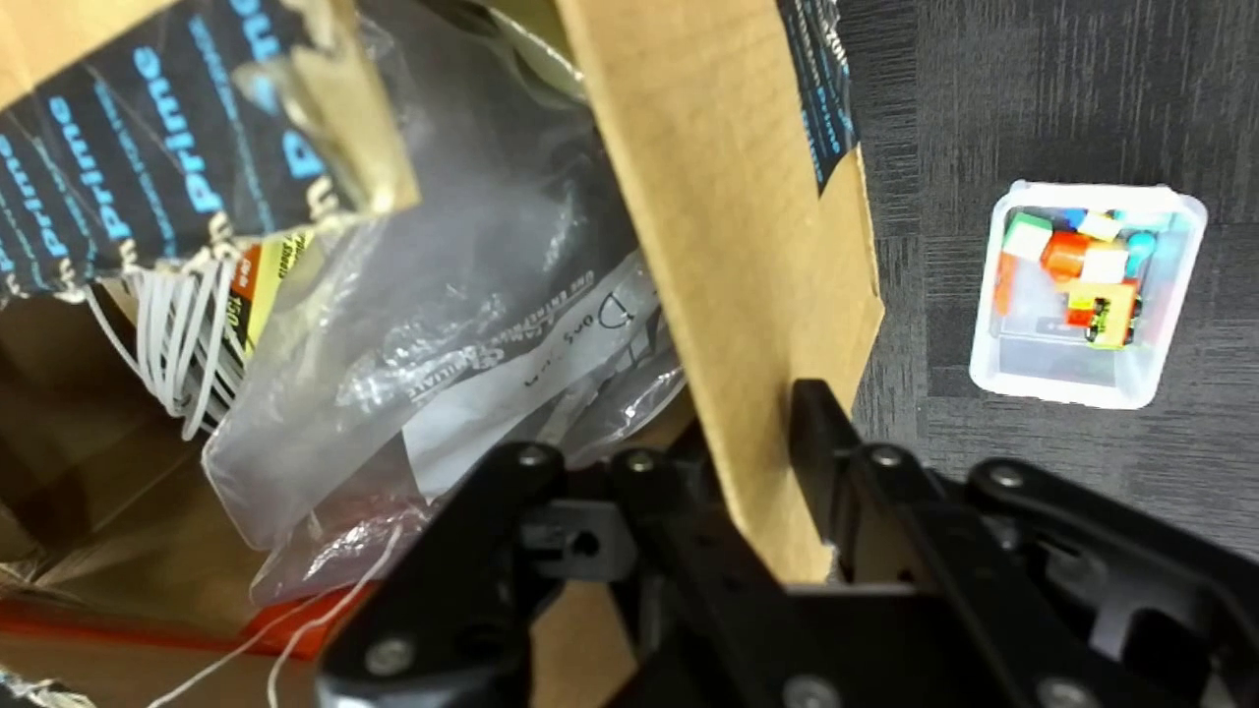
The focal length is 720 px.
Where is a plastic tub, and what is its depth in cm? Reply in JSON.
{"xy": [1038, 360], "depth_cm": 122.3}
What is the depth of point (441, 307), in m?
0.20
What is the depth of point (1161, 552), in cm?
10.2
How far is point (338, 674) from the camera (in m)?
0.08
